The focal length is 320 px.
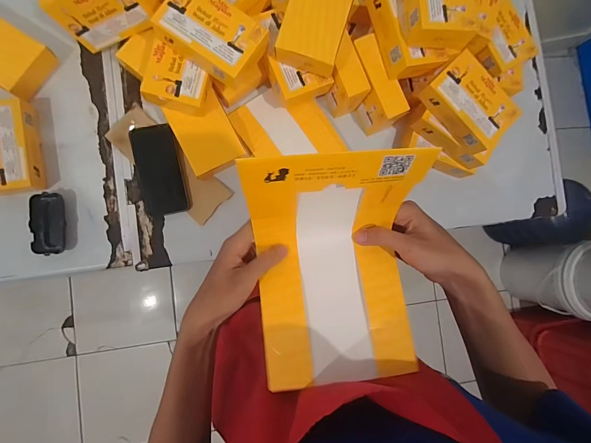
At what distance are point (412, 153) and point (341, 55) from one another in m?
0.408

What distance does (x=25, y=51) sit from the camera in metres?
0.574

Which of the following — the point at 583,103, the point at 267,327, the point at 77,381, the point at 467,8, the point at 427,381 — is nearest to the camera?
the point at 427,381

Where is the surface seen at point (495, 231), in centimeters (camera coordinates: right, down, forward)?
(95.0, 4.9, 152.4)

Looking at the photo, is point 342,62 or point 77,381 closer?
point 342,62

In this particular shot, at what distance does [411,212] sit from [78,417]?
5.900ft

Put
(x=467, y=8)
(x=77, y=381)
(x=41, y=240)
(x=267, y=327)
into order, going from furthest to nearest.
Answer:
(x=77, y=381)
(x=41, y=240)
(x=467, y=8)
(x=267, y=327)

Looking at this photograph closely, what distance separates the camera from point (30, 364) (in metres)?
1.513

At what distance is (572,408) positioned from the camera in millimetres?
333

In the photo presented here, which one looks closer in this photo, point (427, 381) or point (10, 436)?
point (427, 381)

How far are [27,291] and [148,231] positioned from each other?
1212 mm

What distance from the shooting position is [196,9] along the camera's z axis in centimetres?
51.2

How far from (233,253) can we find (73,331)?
1517 mm

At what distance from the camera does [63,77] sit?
0.621 m

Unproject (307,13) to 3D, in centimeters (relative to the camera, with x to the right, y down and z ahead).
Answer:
(2.0, -34.7, 53.7)

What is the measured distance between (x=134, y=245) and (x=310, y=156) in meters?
0.509

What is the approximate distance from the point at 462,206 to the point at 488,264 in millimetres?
1183

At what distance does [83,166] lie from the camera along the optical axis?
2.023 feet

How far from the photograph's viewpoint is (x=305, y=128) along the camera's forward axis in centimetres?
64.8

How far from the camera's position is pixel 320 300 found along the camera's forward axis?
34.1 cm

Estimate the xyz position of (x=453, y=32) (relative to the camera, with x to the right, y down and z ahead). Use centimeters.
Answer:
(25.7, -30.8, 52.5)

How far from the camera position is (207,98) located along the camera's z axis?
0.598 m
